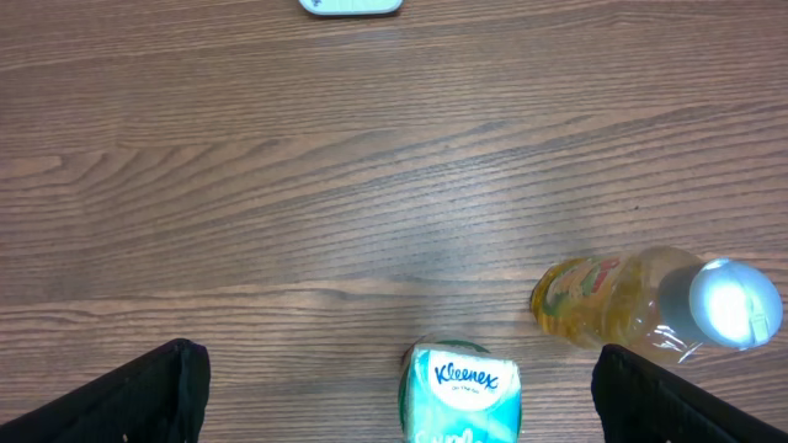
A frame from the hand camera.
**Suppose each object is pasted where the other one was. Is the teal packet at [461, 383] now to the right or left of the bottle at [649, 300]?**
right

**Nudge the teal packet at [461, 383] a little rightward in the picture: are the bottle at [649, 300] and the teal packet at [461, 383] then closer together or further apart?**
closer together

